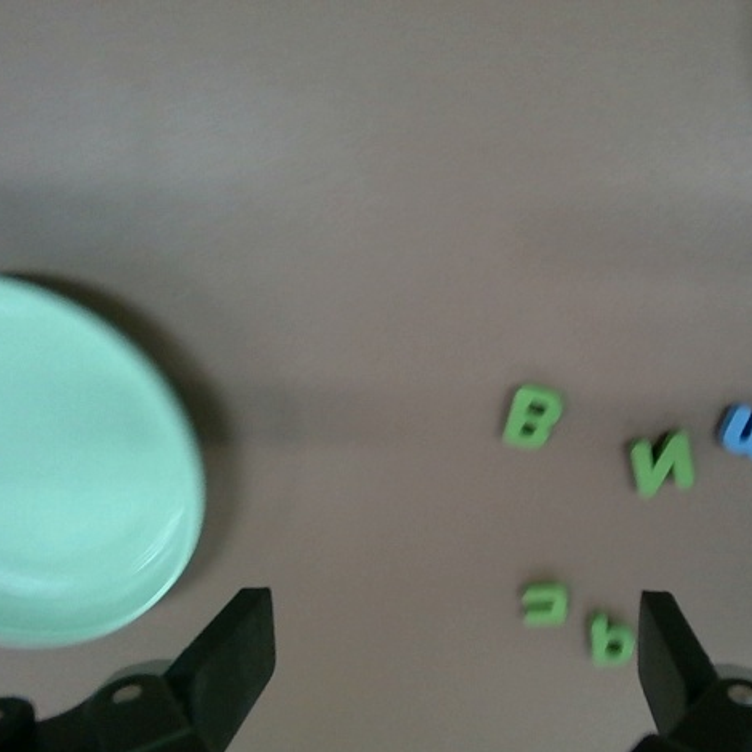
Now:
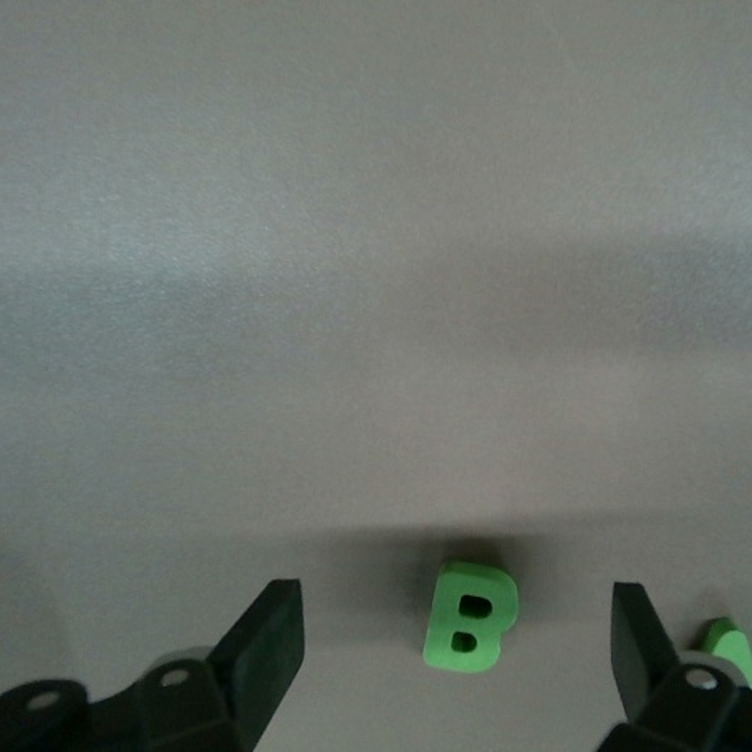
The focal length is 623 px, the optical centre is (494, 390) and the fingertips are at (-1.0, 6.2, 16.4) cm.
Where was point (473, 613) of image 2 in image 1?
[534, 413]
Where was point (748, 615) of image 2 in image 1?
[689, 428]
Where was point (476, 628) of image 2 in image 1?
[536, 420]
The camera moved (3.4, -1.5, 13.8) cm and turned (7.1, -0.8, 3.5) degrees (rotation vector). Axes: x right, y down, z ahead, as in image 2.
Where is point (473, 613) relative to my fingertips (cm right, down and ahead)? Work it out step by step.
Same point in image 1: (534, 413)
Lens distortion: small
With the camera's turn undone = (534, 413) rotated by (-7.1, 0.8, -3.5) degrees = (547, 488)
Shift in y = 488 - 613 = -125 px
Pixels from centre = 488 - 390 = 98 px
Depth = (focal length · move down - pixels from centre · move ahead) / shift = (623 · (-1.5) - 98 · 13.8) / (-125) = (-934.5 - 1352.4) / (-125) = -2286.9 / (-125) = 18.3 cm
Right of the camera = (x - centre x) · depth / focal length = (473 - 494) · 18.3 / 623 = -0.6 cm
Down from the camera = (y - centre y) · depth / focal length = (613 - 390) · 18.3 / 623 = 6.6 cm
Offset = (right, down, depth) - fingertips = (-0.6, 6.6, 18.3) - (-1.0, 6.2, 16.4) = (0.4, 0.4, 1.9) cm
Would the fingertips close on that exact spot? no
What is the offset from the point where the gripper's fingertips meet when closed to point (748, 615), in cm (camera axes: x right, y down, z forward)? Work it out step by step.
Same point in image 1: (689, 428)
Lens distortion: small
With the camera's turn undone = (689, 428) rotated by (-7.1, 0.8, -3.5) degrees = (706, 494)
Shift in y = 494 - 615 = -121 px
Pixels from centre = 494 - 390 = 104 px
Depth = (focal length · move down - pixels from centre · move ahead) / shift = (623 · (-1.5) - 104 · 13.8) / (-121) = (-934.5 - 1435.2) / (-121) = -2369.7 / (-121) = 19.6 cm
Right of the camera = (x - centre x) · depth / focal length = (748 - 494) · 19.6 / 623 = 8.0 cm
Down from the camera = (y - centre y) · depth / focal length = (615 - 390) · 19.6 / 623 = 7.1 cm
Offset = (right, down, depth) - fingertips = (8.0, 7.1, 19.6) - (-1.0, 6.2, 16.4) = (9.0, 0.9, 3.2) cm
Would the fingertips close on that exact spot? no
